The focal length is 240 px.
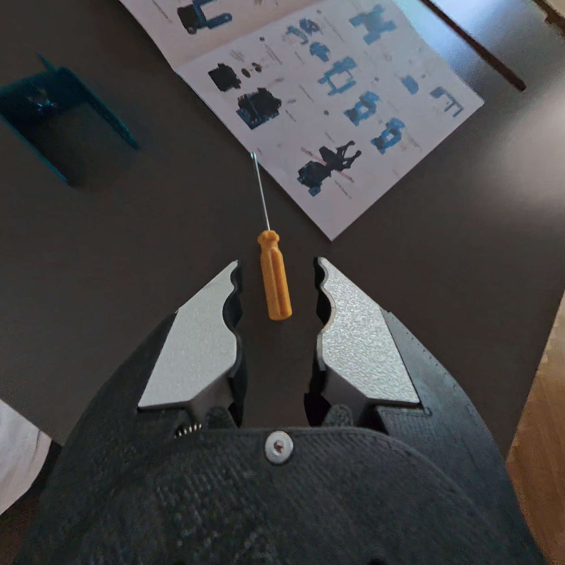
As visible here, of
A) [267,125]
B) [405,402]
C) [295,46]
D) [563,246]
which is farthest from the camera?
[563,246]

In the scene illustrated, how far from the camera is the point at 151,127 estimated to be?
0.20m

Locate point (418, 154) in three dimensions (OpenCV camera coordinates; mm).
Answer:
(144, -136, 251)

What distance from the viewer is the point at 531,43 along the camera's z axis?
34.0cm

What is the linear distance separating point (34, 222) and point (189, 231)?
0.332 ft

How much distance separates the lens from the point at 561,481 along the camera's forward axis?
1.36 meters

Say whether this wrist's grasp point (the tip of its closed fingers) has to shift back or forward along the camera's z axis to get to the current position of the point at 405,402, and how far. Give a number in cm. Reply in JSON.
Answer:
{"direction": "back", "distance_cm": 9.1}

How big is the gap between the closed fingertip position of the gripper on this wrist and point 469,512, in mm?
128

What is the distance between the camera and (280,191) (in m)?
0.21

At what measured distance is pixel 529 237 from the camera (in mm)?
260

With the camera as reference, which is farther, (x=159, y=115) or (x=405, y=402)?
(x=159, y=115)

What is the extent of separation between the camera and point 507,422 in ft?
0.68

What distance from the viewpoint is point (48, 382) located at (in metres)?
0.15

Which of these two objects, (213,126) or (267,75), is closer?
(213,126)

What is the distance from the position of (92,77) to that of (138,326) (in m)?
0.21

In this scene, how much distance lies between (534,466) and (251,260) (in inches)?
83.98

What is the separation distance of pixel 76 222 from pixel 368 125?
27.5cm

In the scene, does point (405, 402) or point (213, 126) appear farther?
point (213, 126)

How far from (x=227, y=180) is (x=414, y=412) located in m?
0.20

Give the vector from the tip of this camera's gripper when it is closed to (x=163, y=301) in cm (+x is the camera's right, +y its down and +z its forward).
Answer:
(-8.4, 2.7, 1.8)

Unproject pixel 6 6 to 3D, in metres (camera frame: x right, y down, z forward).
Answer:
(-0.222, -0.222, 0.191)

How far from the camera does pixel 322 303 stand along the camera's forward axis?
0.11 metres

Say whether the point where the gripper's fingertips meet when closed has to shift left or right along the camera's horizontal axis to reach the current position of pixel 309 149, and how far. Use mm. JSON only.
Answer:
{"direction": "right", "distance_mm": 27}

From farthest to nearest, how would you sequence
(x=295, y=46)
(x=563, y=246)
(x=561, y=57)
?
(x=561, y=57) → (x=563, y=246) → (x=295, y=46)

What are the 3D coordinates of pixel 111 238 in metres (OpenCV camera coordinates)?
(-0.124, -0.032, 0.173)

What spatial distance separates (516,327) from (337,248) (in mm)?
195

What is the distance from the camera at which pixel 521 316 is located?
9.24 inches
